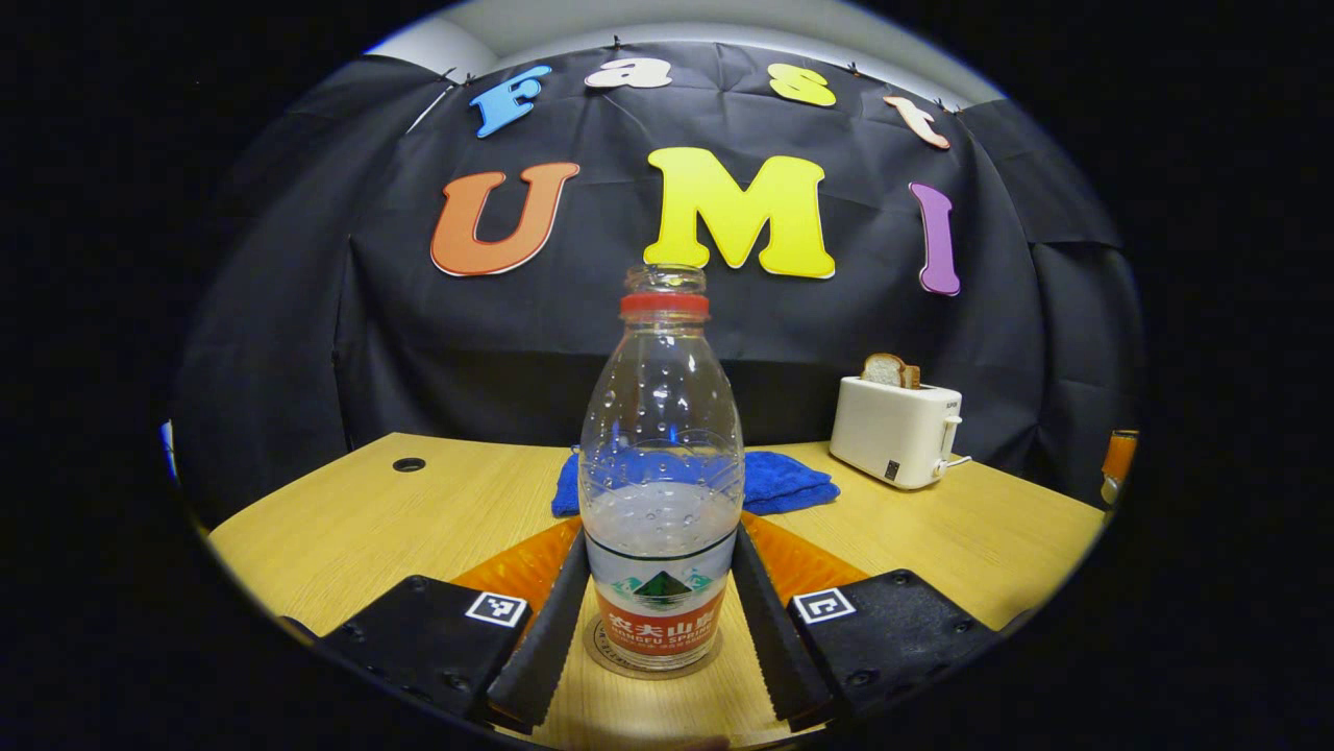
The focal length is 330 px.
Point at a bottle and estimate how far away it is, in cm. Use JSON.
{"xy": [660, 439], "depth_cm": 9.3}
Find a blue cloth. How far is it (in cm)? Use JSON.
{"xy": [785, 486], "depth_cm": 34.7}
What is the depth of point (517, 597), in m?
0.072
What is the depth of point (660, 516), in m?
0.091
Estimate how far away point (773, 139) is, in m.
0.467
